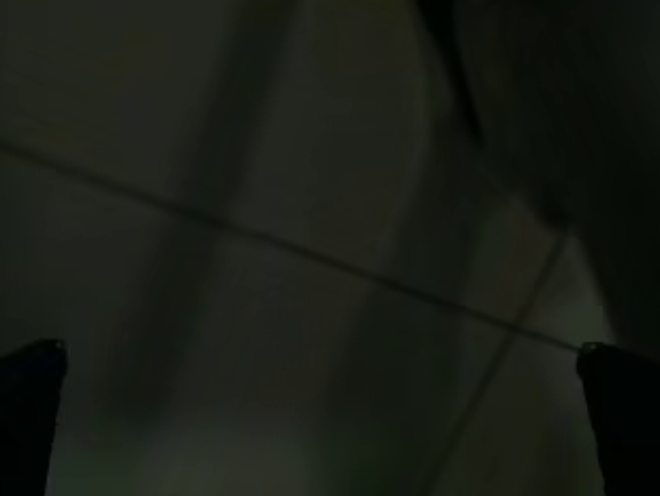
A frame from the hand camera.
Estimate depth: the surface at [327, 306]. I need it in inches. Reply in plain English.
From where the picture was taken, the surface at [327, 306] is about 24.7 in away.
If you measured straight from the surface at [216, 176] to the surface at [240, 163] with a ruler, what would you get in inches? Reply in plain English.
A straight line from the surface at [216, 176] to the surface at [240, 163] would be 0.7 in long.
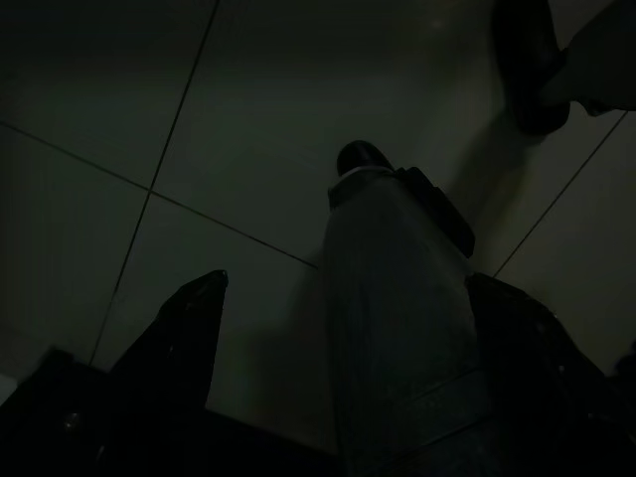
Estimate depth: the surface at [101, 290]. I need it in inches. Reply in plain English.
From where the picture was taken, the surface at [101, 290] is about 25.7 in away.
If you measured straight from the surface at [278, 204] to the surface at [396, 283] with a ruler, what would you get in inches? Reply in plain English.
A straight line from the surface at [278, 204] to the surface at [396, 283] would be 18.0 in long.
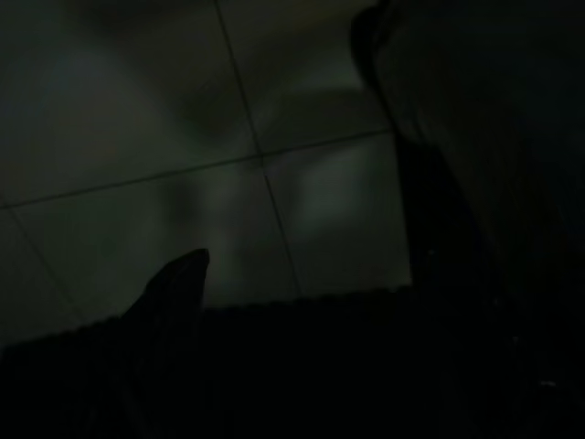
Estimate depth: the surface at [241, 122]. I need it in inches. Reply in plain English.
From where the picture was taken, the surface at [241, 122] is about 20.8 in away.
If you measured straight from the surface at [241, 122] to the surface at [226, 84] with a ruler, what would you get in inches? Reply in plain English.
A straight line from the surface at [241, 122] to the surface at [226, 84] would be 2.1 in long.
